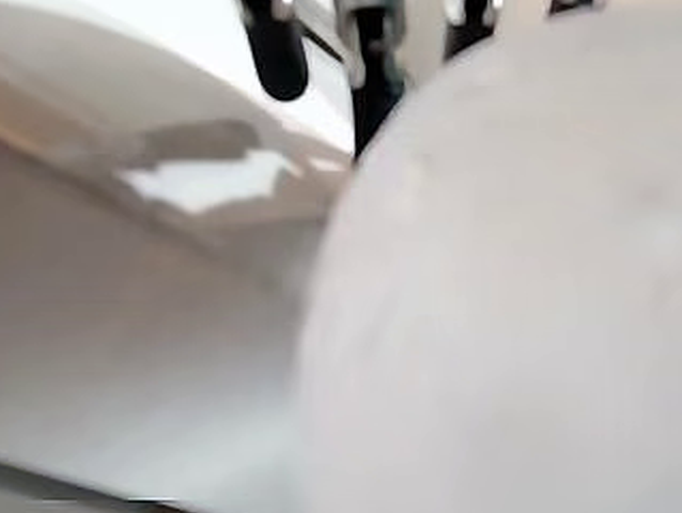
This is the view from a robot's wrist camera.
Find the depth of the spot at (616, 199).
12.3 centimetres
between the spot at (231, 223) and the spot at (499, 437) which is further from camera
The spot at (231, 223)
how far away is the spot at (537, 227) from the spot at (616, 199)
1.6 centimetres
Quick one: depth of the spot at (35, 317)?
16.5 centimetres
